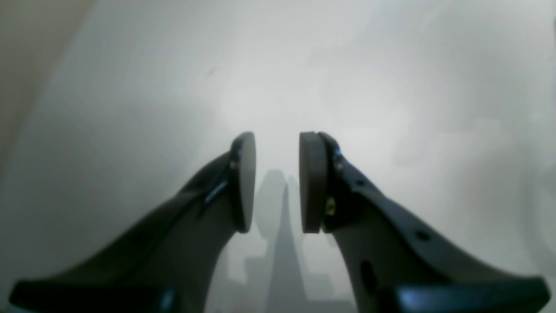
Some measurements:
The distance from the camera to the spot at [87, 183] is 18 cm.
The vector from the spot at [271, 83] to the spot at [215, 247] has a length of 13 cm.
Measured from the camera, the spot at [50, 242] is 18 cm away.
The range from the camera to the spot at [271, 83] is 18 cm.
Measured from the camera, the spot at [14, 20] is 19 cm away.
